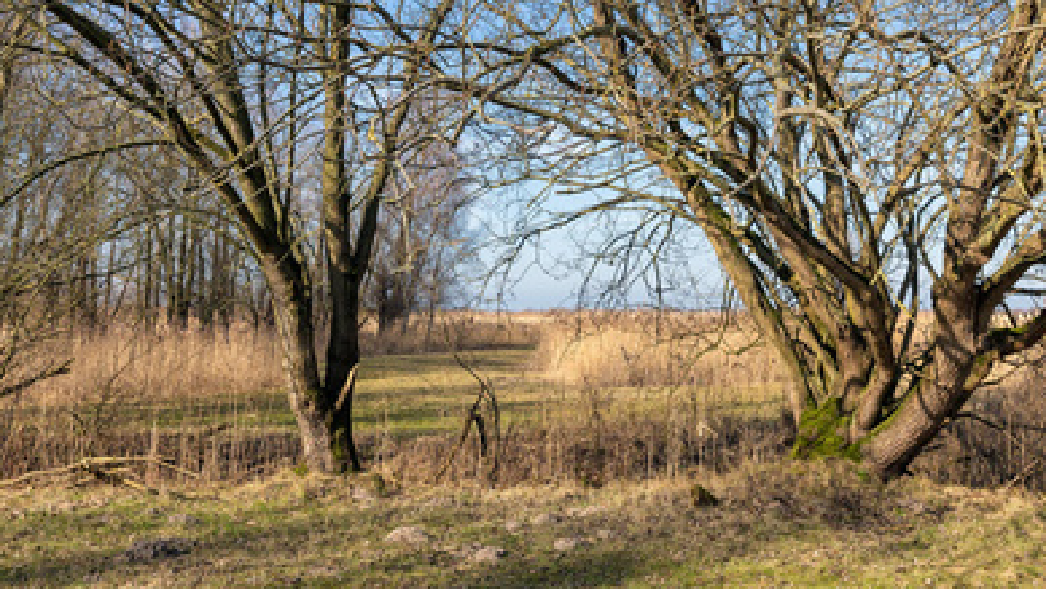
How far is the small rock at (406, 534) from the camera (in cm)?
492.2
